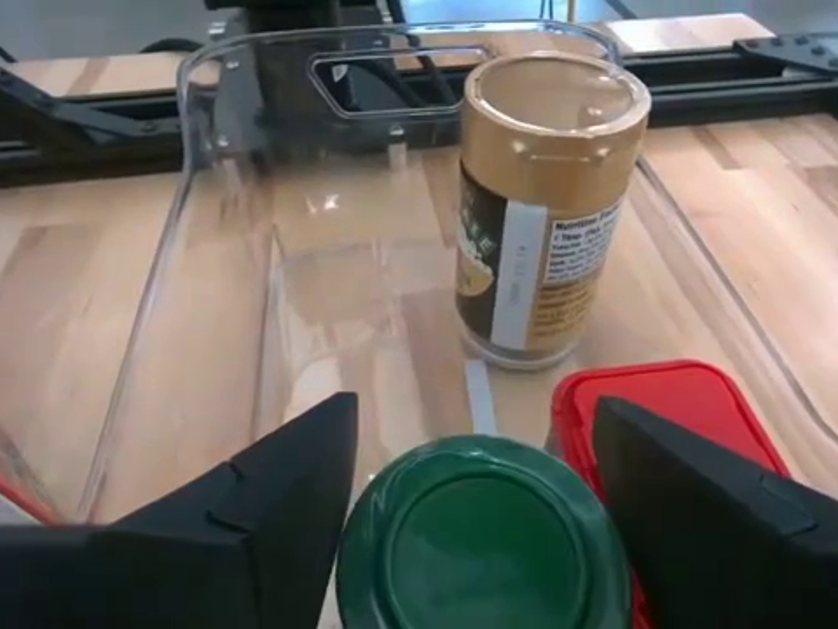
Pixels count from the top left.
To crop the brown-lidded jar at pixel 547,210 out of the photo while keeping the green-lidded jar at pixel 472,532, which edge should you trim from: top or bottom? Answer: top
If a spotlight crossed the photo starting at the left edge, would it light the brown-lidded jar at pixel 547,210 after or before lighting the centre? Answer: after
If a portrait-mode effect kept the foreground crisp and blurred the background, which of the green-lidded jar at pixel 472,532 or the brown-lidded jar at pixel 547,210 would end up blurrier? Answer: the brown-lidded jar
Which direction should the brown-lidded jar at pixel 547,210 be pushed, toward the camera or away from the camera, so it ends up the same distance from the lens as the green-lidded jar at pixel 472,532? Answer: toward the camera
